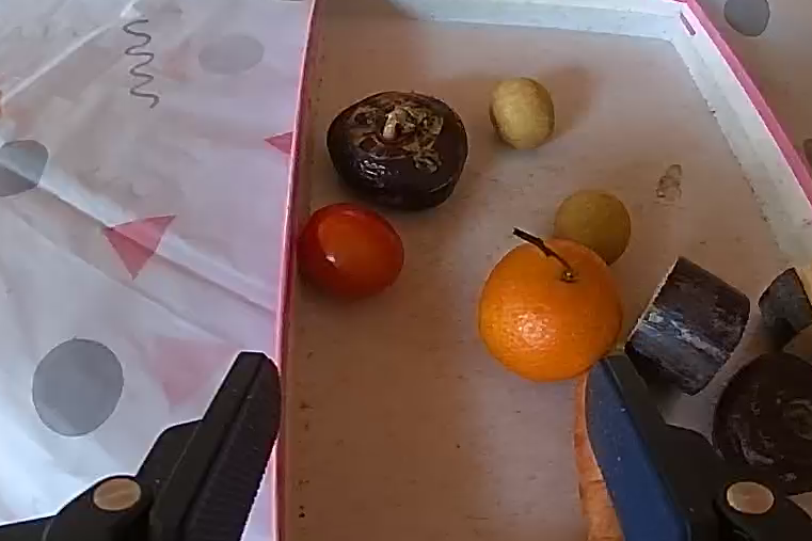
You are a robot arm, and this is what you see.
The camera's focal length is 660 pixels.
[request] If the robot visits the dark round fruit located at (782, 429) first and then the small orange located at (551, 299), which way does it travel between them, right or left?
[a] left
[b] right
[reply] a
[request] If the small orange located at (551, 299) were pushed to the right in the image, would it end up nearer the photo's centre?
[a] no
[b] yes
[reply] a
